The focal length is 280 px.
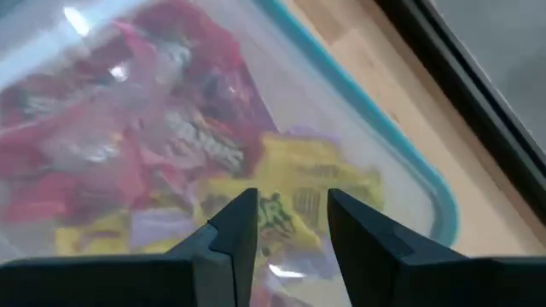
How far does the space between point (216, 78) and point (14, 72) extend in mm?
131

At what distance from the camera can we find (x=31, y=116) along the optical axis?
0.181 metres

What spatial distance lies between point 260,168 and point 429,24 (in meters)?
0.181

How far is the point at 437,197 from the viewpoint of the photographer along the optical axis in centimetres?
22.0

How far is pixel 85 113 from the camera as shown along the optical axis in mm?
186

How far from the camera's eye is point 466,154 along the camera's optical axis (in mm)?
227

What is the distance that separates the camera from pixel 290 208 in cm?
20.3

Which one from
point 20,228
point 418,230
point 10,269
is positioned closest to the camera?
point 10,269

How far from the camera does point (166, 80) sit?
196 mm

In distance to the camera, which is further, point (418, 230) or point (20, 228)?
point (418, 230)

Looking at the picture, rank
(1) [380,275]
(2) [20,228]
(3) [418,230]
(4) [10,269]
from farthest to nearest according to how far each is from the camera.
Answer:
(3) [418,230], (2) [20,228], (1) [380,275], (4) [10,269]

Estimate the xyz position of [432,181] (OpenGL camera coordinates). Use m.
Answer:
(0.128, -0.022, -0.221)

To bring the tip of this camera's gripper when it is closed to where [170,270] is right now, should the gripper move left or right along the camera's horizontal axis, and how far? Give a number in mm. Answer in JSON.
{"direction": "left", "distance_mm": 24}

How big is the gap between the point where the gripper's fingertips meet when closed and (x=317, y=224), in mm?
104

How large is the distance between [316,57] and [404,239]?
6.94 inches

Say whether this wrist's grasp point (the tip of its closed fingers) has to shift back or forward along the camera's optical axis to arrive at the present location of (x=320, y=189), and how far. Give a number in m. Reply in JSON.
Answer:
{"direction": "forward", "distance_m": 0.098}

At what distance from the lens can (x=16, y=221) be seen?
0.176m

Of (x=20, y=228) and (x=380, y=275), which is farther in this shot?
(x=20, y=228)

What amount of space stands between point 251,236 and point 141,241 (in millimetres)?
136

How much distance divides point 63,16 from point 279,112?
0.163 meters

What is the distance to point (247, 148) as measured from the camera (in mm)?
202

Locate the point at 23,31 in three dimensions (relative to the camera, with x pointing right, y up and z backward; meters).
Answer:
(-0.169, 0.083, -0.184)

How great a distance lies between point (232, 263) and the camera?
0.063 metres

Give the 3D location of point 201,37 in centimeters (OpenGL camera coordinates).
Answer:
(-5.3, 8.6, -20.2)

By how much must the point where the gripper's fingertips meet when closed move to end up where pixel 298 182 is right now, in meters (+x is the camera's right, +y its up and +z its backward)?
(0.007, -0.003, -0.096)

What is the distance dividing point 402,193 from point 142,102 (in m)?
0.205
